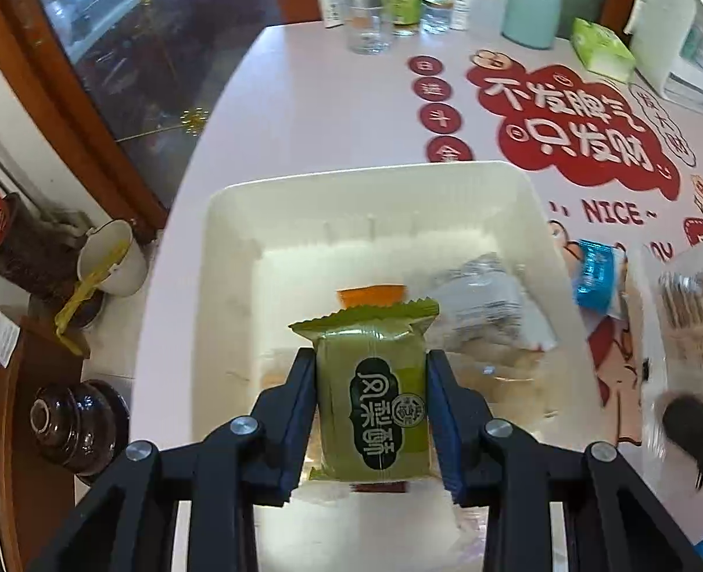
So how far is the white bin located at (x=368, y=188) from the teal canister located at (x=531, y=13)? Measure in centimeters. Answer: 50.1 centimeters
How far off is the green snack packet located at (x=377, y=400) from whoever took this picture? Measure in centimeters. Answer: 10.8 centimeters
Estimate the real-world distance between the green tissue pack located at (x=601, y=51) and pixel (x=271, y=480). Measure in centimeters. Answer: 71.3 centimeters
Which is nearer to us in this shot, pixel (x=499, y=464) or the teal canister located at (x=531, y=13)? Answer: pixel (x=499, y=464)
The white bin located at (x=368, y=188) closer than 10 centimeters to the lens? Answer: nope
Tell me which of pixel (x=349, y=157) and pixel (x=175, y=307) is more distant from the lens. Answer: pixel (x=349, y=157)
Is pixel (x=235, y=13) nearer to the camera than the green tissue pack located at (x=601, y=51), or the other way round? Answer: the green tissue pack located at (x=601, y=51)
